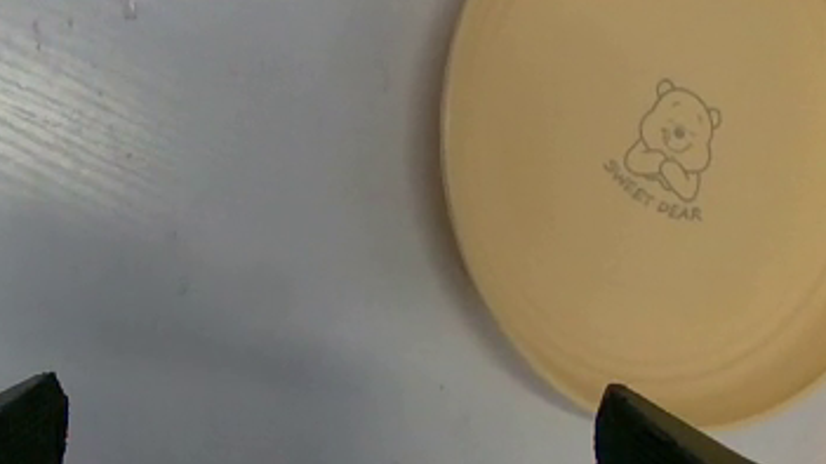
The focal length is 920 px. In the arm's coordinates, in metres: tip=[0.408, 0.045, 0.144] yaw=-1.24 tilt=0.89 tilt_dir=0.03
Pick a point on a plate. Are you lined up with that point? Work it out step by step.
Plate: pixel (690, 90)
Spot straight below the gripper: (191, 326)
Offset right in the picture: about 0.174 m
Offset up in the picture: about 0.080 m
Picture right, in the arm's axes = (cos(yaw), sin(yaw)) = (cos(-1.24), sin(-1.24)) = (0.325, -0.946)
Picture up, in the arm's axes = (-sin(yaw), cos(yaw)) = (0.946, 0.325)
Move = offset right * picture right + offset up * picture up = 0.174 * (0.325, -0.946) + 0.080 * (0.946, 0.325) = (0.132, -0.139) m
Target = tip + move = (0.408, 0.045) + (0.132, -0.139) = (0.540, -0.094) m
Length of the move = sqrt(0.132^2 + (-0.139)^2) = 0.192 m
Lined up (within 0.02 m)? 0.192 >= 0.02, so no
